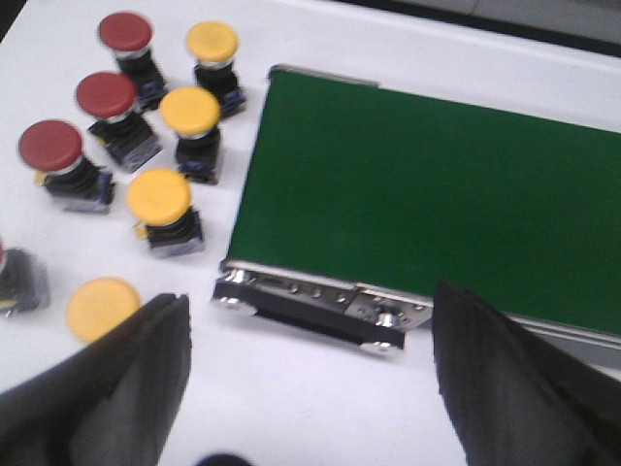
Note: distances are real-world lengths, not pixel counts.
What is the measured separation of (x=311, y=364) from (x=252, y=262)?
0.306 feet

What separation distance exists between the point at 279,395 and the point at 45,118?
0.938 feet

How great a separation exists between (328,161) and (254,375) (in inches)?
5.86

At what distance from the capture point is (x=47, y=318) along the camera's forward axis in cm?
32.1

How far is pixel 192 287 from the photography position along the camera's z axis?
1.107 feet

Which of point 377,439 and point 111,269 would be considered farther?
point 111,269

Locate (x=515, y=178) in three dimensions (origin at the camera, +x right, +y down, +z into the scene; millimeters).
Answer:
(135, -22, 316)

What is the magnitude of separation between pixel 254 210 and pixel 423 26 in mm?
285

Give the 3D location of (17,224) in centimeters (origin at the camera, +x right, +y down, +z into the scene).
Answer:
(-21.2, 1.0, 34.7)

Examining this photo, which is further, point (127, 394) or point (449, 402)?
point (449, 402)

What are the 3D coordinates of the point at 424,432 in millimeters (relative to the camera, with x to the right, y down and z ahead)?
(73, 143, 310)

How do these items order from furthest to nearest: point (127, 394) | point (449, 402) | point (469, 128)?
point (469, 128)
point (449, 402)
point (127, 394)

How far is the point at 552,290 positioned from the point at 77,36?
43.1 centimetres

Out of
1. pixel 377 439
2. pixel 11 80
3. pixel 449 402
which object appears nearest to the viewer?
pixel 449 402

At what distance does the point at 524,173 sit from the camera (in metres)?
0.318

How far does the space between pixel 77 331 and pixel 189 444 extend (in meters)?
0.105

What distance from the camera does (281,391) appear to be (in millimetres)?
313

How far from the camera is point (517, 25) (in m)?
0.468

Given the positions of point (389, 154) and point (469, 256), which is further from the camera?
point (389, 154)

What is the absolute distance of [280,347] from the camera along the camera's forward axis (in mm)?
325

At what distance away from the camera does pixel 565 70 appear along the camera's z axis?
1.485ft

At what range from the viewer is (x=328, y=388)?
12.44 inches

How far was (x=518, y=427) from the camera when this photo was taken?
83 mm
